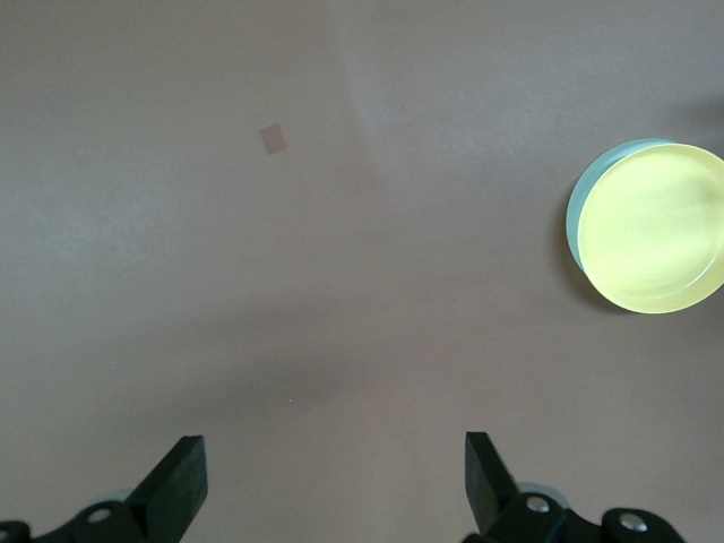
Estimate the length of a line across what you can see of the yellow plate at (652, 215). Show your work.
Physical size: about 18.7 cm
Edge pixels: (651, 147), (651, 312)
Size in pixels = 312 - 147 = 165 px
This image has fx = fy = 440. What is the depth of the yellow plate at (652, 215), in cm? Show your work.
Distance from the camera = focal length * physical size / size in pixels = 440 * 18.7 / 165 = 49.9 cm
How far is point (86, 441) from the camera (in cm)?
57.0
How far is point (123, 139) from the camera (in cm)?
50.9
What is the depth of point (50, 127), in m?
0.51
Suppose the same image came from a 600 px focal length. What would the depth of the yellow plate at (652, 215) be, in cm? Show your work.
Distance from the camera = focal length * physical size / size in pixels = 600 * 18.7 / 165 = 68.0 cm
